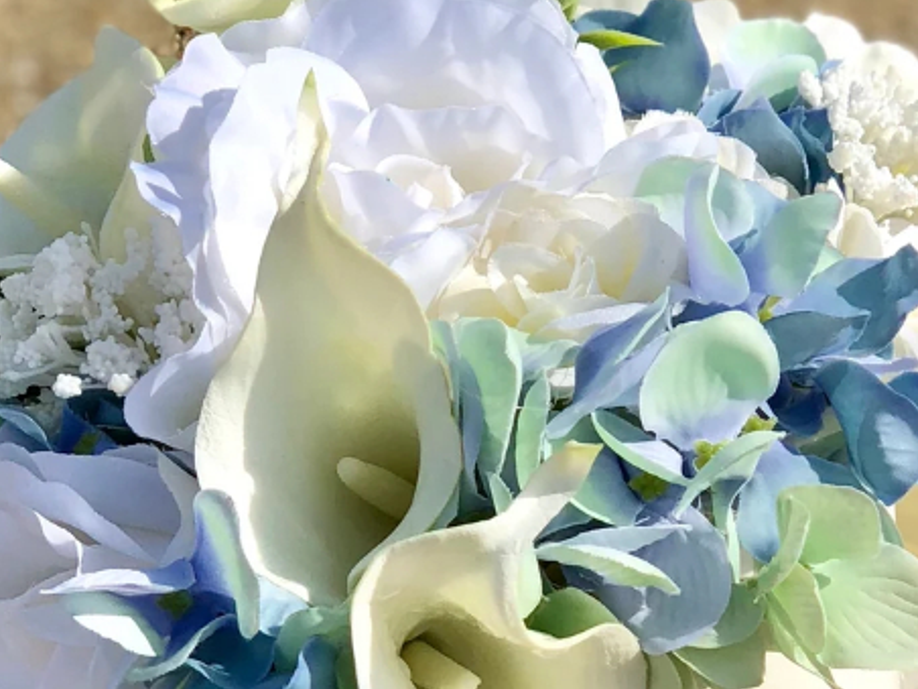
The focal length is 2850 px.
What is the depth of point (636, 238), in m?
0.531
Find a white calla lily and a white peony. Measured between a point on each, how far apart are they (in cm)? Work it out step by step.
White calla lily: pixel (328, 405), depth ≈ 51.5 cm
White peony: pixel (386, 127), depth ≈ 52.8 cm
Difference in the image plane ≈ 5.3 cm
Depth difference = 52.8 − 51.5 = 1.3 cm
Distance = √(difference in the image plane² + depth difference²) = √(5.3² + 1.3²) = 5.5 cm
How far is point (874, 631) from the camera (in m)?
0.529
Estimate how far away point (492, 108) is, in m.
0.529
